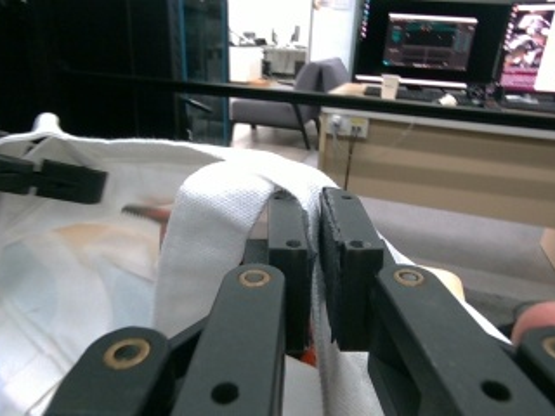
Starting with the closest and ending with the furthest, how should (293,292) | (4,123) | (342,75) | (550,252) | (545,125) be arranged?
(293,292) → (545,125) → (4,123) → (550,252) → (342,75)

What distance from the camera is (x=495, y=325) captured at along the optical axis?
1481 millimetres

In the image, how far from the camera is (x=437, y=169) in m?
1.532

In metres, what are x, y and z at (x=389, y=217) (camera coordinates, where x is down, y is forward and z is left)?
(0.059, 2.300, -0.690)

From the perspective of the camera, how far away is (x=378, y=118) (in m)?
1.515

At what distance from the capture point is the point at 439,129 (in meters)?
1.466

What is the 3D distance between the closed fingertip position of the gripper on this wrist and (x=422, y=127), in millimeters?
1519

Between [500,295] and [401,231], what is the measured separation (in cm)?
62.8

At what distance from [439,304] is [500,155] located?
1.628 metres

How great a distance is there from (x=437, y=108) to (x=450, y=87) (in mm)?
765

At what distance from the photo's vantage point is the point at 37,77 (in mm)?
1403

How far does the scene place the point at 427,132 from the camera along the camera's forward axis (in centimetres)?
148.6

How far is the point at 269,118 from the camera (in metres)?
3.576

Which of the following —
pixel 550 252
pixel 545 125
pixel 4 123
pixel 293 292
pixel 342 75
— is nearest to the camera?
pixel 293 292

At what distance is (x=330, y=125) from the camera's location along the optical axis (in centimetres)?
159.0

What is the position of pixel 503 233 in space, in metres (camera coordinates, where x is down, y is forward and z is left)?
(0.147, 2.153, -1.324)

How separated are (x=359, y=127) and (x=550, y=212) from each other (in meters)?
0.837

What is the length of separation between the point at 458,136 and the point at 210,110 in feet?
3.866

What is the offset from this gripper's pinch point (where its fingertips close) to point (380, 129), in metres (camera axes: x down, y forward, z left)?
(-0.330, 1.422, -0.412)

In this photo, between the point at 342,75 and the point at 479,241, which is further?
the point at 342,75

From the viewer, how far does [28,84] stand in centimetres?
140.8

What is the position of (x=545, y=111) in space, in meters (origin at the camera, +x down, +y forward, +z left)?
(-0.405, 1.537, -1.126)

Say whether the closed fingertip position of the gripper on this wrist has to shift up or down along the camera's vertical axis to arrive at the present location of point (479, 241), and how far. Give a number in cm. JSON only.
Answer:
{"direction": "down", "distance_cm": 18.2}

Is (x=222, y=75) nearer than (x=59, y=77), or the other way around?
(x=59, y=77)

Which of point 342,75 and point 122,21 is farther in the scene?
point 342,75

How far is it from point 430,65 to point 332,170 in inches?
26.86

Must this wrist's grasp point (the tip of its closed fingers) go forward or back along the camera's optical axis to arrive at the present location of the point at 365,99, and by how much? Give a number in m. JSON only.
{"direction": "forward", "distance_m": 1.044}
